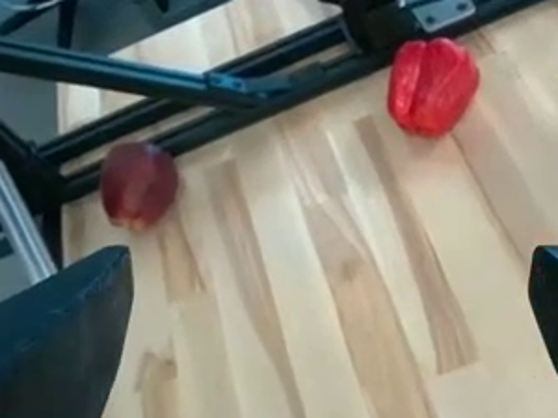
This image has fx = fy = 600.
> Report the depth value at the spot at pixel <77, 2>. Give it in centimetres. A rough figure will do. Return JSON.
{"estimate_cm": 212}
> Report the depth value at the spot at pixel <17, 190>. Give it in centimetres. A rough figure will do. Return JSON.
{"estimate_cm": 57}
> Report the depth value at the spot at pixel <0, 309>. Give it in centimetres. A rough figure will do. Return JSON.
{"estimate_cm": 8}
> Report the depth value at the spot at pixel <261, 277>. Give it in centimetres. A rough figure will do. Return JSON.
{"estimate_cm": 50}
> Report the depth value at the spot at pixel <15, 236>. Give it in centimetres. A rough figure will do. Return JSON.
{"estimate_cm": 54}
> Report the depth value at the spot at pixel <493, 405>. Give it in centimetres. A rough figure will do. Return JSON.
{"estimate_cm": 40}
